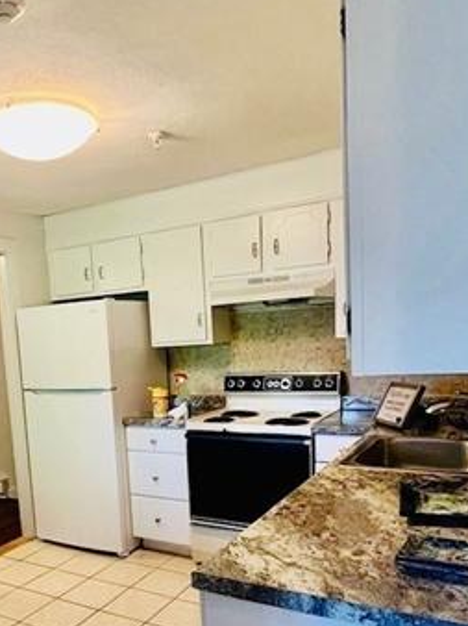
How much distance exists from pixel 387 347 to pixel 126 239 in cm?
291

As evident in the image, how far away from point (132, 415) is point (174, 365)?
59 centimetres

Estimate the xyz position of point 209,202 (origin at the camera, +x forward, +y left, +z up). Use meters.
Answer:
(3.68, 0.18, 0.61)

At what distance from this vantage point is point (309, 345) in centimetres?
371

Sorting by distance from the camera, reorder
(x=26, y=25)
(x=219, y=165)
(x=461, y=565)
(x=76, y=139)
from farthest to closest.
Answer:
(x=219, y=165)
(x=76, y=139)
(x=26, y=25)
(x=461, y=565)

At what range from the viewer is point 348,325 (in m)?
1.25

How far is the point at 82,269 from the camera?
403 cm

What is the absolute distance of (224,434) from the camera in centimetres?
321

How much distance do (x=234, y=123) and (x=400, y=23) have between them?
64.2 inches

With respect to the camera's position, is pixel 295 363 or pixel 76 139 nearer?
pixel 76 139

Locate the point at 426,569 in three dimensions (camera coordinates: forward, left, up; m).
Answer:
(1.14, -0.37, -0.50)

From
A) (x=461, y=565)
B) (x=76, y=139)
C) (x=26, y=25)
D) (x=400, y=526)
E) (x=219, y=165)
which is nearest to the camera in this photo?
(x=461, y=565)

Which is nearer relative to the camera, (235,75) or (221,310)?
(235,75)

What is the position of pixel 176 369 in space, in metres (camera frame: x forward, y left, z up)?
(4.10, 0.42, -0.42)

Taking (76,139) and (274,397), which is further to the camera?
(274,397)

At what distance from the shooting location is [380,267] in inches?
47.6

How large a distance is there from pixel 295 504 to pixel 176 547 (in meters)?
2.17

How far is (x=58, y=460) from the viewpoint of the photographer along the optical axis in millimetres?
3668

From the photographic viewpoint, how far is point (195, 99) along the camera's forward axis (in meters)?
2.47

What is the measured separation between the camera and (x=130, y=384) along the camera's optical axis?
3673 millimetres

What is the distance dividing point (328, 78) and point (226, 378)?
1.90 m

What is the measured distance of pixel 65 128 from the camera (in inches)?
86.1

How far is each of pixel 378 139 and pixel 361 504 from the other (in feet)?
3.15
